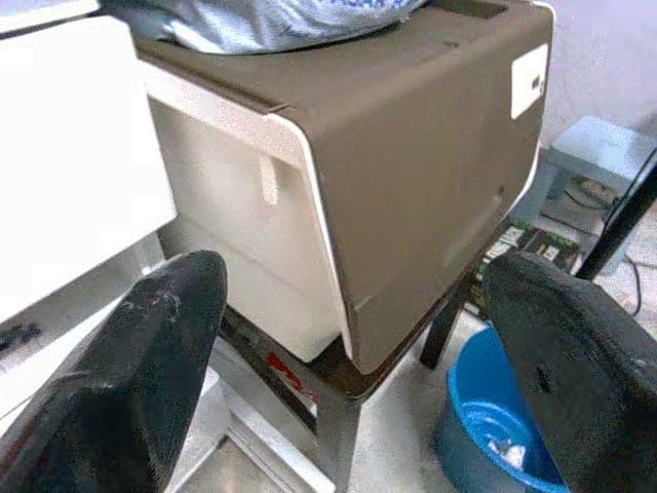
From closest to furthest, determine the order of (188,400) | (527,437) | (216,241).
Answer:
1. (188,400)
2. (216,241)
3. (527,437)

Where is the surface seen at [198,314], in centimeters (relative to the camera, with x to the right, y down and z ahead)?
(-2.6, 1.4, 8.0)

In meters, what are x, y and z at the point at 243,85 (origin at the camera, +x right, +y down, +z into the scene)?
(-0.049, -0.089, 0.233)

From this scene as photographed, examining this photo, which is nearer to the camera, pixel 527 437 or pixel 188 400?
pixel 188 400

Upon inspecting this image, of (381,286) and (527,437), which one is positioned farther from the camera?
(527,437)

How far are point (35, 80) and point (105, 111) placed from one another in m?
0.040

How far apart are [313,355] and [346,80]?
0.747 feet

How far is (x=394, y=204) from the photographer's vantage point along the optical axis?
0.276m

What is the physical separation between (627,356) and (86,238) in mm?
307

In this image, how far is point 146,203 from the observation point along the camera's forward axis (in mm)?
308

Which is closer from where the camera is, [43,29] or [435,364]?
[43,29]

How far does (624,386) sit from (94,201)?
0.297 m

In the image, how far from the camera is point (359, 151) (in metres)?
0.235

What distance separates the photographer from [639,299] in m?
1.083

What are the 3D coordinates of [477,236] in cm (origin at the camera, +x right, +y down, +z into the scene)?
(14.5, -0.8, 41.3)

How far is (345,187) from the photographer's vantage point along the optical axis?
0.234 m

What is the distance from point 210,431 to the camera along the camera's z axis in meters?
0.674

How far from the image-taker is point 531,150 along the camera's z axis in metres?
0.462

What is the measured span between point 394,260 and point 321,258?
6.4 cm

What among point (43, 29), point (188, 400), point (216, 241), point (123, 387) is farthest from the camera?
point (216, 241)

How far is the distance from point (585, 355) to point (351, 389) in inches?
14.49

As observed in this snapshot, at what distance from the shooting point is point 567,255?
3.103 ft

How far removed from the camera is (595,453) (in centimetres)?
6.3
